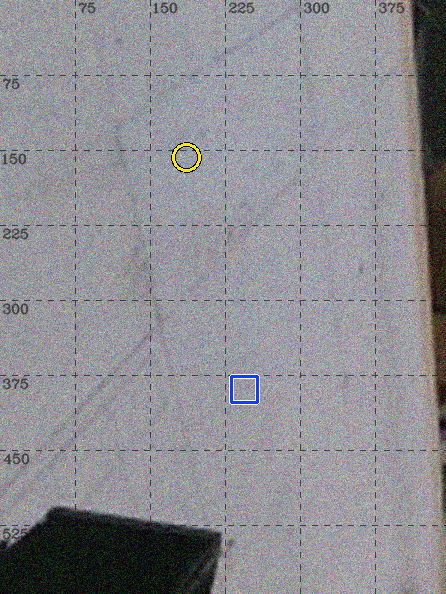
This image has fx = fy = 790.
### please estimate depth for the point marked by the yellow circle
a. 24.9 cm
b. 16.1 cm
a.

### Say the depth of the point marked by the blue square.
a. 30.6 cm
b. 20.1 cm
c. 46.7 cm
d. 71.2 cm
a.

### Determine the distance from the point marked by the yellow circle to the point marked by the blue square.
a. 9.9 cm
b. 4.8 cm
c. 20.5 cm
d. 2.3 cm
a.

